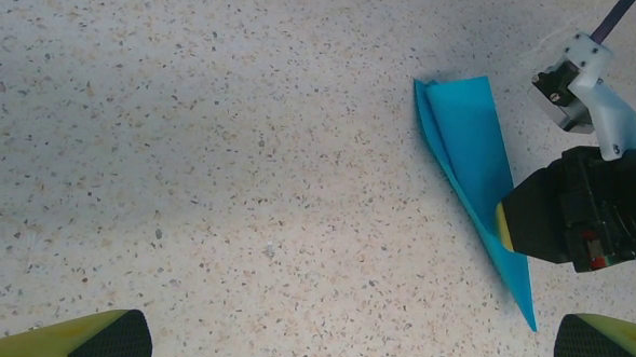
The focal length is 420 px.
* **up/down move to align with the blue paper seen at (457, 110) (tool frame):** down: 3.4 cm
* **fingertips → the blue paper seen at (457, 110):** 28.5 cm
